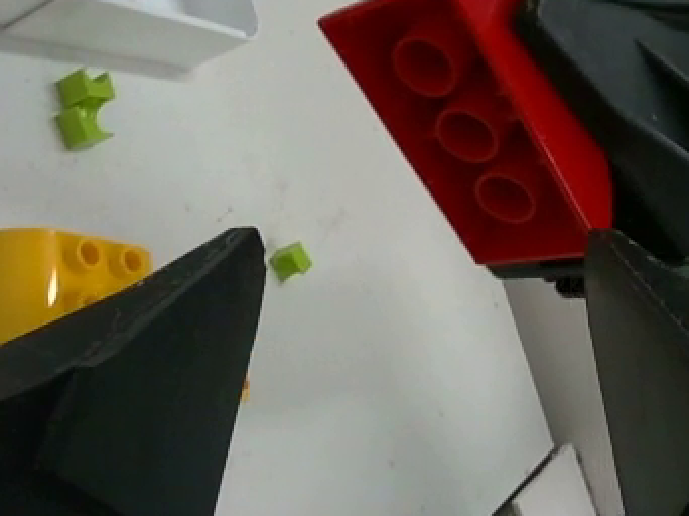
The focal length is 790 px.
Suppose the long red plastic brick near x=488, y=136 leans over sideways onto the small green brick near x=291, y=259. Which side of the long red plastic brick near x=488, y=136 should be propped, right or left, camera's view?
Answer: Left.
With x increasing toward the image's left edge, which of the long red plastic brick near x=488, y=136 or the small green brick near x=291, y=259 has the larger x?
Answer: The small green brick.
